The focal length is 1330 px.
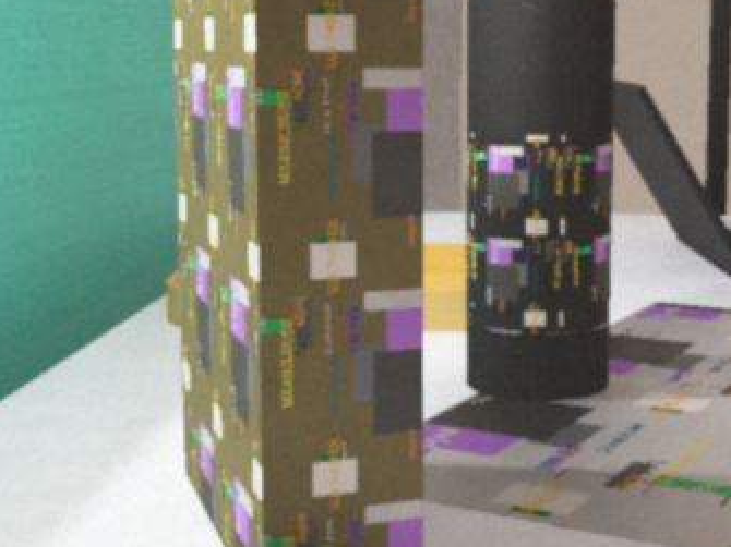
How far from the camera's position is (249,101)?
463mm

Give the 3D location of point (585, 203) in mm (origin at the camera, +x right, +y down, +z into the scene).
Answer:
(127, -40, 759)

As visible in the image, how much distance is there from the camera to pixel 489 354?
783mm

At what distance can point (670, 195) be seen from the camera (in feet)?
4.068

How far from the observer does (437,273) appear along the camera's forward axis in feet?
3.885

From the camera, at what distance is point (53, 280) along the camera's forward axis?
1047 millimetres

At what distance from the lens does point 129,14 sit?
1210mm

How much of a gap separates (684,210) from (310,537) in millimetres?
808

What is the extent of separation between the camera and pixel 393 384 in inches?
19.10

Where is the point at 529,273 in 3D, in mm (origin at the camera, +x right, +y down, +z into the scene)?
(94, 0, 762)

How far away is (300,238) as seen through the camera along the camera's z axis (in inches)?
18.34

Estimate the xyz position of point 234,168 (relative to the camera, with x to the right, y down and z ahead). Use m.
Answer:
(-0.049, -0.039, 0.496)

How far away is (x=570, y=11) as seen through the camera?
2.414 feet
